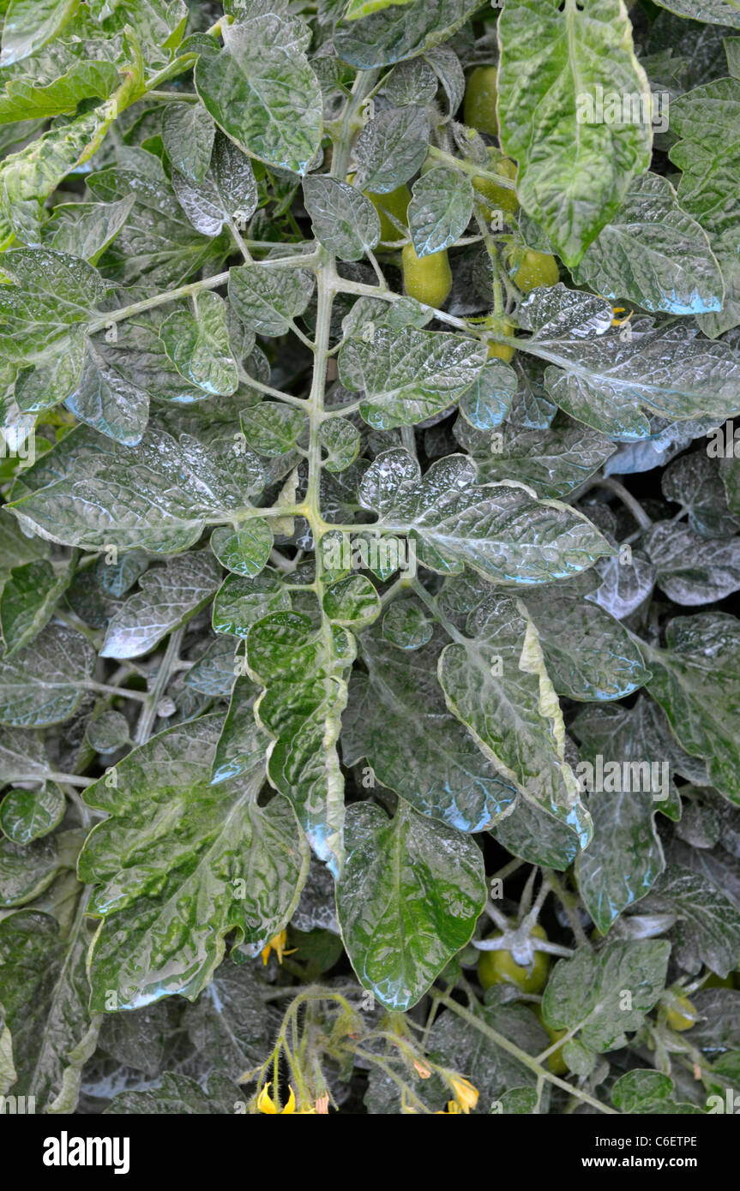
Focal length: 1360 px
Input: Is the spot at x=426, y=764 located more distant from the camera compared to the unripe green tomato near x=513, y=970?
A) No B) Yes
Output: A
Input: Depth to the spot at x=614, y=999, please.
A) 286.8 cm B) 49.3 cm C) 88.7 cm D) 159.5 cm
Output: B
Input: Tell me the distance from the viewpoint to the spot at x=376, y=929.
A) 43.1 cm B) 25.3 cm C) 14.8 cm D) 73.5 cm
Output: A
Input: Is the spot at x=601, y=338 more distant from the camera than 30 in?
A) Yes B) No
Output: B
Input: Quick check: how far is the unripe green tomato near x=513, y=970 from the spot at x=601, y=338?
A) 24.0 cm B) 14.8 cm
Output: A
